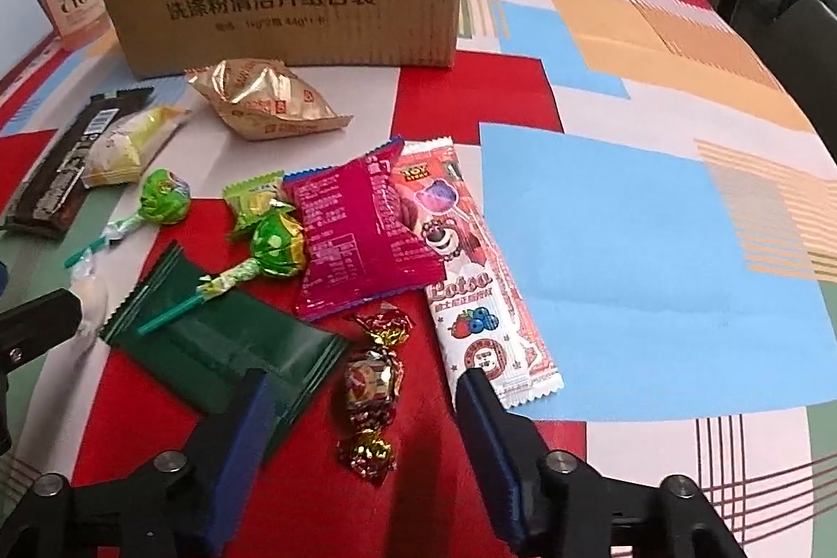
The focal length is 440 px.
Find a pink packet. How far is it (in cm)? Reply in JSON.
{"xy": [364, 253], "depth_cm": 15.6}
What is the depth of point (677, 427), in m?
0.128
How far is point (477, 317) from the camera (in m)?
0.152
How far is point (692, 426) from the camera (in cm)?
12.7
